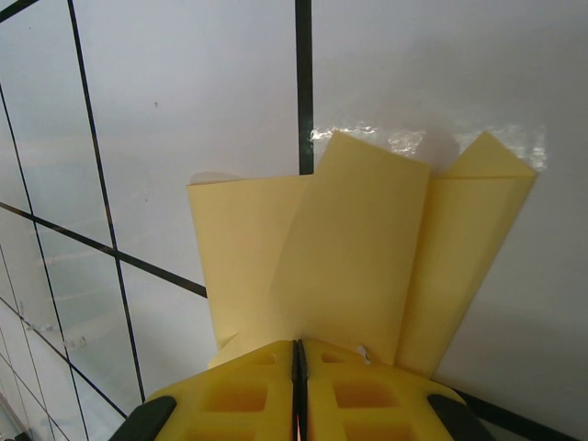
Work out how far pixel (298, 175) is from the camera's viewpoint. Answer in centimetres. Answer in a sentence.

Pixel (298, 175) sits 8.1 centimetres from the camera.

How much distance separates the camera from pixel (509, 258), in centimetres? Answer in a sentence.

From where the picture was taken, pixel (509, 258) is about 5.8 centimetres away.

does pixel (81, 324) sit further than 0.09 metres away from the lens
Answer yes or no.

yes

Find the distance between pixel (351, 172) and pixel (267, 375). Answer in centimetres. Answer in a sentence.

The actual distance between pixel (351, 172) and pixel (267, 375) is close to 4.3 centimetres.

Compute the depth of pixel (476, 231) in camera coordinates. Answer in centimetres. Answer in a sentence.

Seen from the camera, pixel (476, 231) lies at a depth of 6.0 centimetres.

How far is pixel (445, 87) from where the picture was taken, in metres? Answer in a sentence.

Pixel (445, 87) is at a depth of 0.058 metres.

